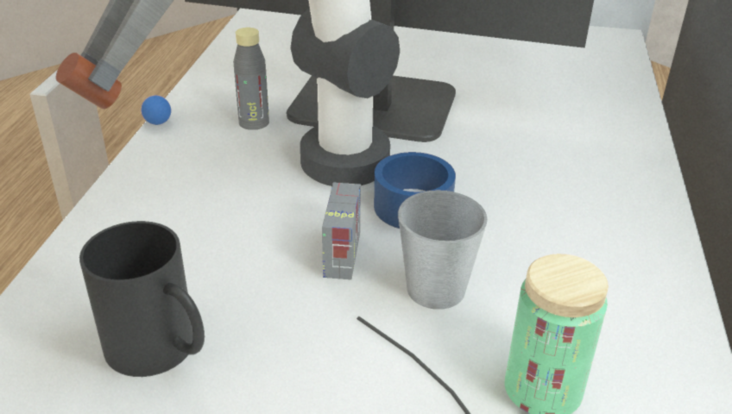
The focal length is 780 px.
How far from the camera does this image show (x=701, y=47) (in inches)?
48.20

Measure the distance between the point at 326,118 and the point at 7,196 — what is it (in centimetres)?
196.4

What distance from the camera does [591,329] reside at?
607 millimetres

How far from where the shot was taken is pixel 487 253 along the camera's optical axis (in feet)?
2.79

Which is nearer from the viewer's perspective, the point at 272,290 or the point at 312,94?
the point at 272,290

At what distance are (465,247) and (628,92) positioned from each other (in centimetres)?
57.8

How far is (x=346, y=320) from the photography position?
2.503 ft

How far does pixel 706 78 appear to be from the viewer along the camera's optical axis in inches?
46.28

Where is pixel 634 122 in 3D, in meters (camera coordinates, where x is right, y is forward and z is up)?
(0.377, 1.096, 0.120)

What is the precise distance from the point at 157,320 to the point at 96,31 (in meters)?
0.26

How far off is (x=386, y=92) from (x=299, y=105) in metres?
0.13

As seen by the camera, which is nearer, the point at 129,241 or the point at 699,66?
the point at 129,241

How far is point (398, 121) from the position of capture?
106.7cm

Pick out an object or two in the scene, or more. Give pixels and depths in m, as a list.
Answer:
- jar [555, 334]: 0.606 m
- cup [435, 260]: 0.729 m
- ball [155, 109]: 1.042 m

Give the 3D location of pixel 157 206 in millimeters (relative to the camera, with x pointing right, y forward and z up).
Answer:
(-245, 913, 1)

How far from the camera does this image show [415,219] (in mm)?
784

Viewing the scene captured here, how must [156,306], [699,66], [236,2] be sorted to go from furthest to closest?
[699,66], [236,2], [156,306]

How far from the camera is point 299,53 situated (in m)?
0.90
